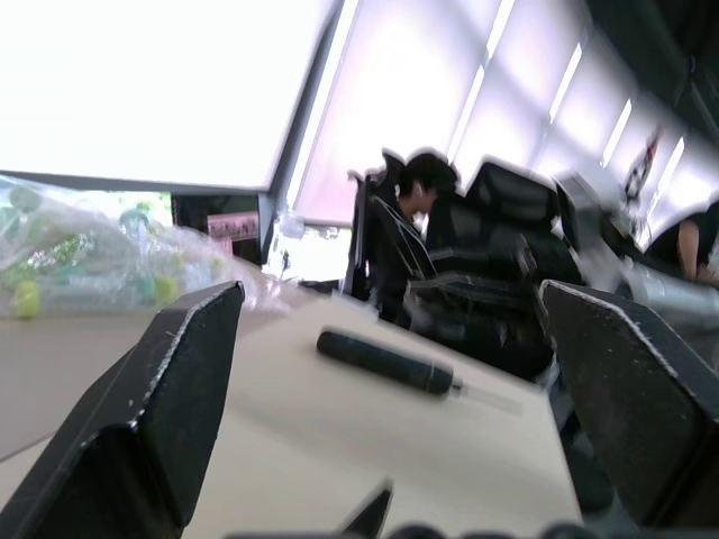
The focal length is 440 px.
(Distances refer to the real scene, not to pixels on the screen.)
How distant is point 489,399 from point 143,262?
47.1 cm

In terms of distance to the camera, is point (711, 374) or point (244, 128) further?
point (244, 128)

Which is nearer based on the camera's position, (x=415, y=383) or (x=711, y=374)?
(x=711, y=374)

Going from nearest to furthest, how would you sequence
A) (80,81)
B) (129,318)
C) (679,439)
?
1. (679,439)
2. (129,318)
3. (80,81)

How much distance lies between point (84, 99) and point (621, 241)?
3.059 ft

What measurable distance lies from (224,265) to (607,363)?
0.626m

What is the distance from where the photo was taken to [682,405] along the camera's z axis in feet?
0.201

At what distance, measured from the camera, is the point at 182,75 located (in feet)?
3.443

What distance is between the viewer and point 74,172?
847mm

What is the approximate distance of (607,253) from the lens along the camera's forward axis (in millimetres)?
256

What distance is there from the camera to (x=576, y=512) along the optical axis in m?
0.406

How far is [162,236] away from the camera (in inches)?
22.83

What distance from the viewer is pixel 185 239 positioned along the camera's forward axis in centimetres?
64.8

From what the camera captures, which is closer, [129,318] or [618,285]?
[618,285]

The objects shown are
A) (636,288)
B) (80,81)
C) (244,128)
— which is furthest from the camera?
(244,128)

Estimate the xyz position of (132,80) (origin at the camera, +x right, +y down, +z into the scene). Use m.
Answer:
(-0.473, -0.390, 0.920)

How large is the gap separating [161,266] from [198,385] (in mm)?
513

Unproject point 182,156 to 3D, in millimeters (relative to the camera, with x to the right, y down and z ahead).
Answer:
(-444, -278, 1118)

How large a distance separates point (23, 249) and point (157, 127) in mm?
657

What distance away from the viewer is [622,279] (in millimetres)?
250

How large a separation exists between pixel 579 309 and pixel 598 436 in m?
0.024

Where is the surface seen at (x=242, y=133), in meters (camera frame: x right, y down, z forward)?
(-0.348, -0.400, 1.325)

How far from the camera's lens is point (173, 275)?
0.549m
